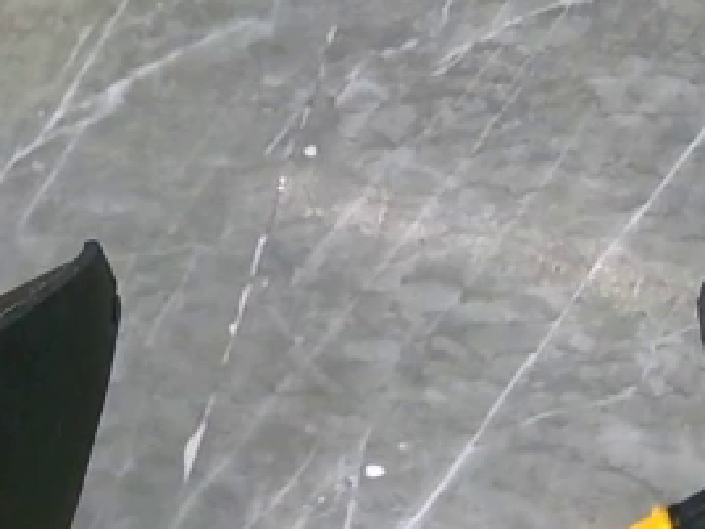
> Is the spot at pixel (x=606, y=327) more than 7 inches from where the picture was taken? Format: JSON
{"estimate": true}
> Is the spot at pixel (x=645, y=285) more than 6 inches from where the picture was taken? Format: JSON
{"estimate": true}
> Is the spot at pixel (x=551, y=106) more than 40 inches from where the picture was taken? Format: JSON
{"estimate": false}
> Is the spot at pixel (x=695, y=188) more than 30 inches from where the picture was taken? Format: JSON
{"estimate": false}
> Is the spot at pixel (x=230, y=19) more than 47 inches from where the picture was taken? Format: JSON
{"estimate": false}
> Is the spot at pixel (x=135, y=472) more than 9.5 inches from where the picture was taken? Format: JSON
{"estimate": true}
